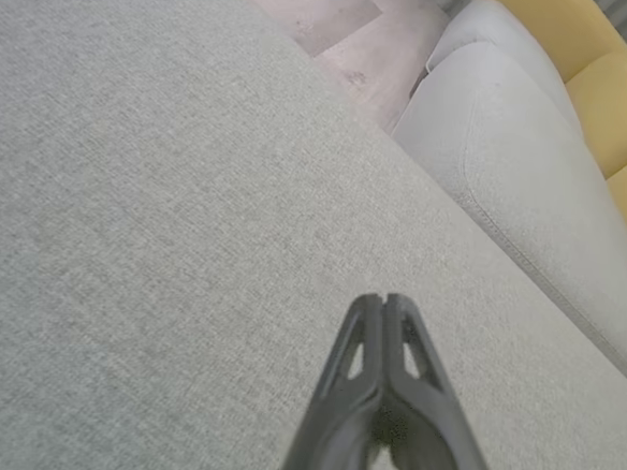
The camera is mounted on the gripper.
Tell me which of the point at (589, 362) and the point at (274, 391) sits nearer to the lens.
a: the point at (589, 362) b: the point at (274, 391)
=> b
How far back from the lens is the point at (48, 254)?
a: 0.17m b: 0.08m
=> a
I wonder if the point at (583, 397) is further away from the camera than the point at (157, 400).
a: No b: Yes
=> b
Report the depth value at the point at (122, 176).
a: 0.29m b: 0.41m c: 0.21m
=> c
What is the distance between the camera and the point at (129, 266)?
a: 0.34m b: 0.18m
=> b
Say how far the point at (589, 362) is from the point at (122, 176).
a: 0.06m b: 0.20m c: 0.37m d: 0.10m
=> c
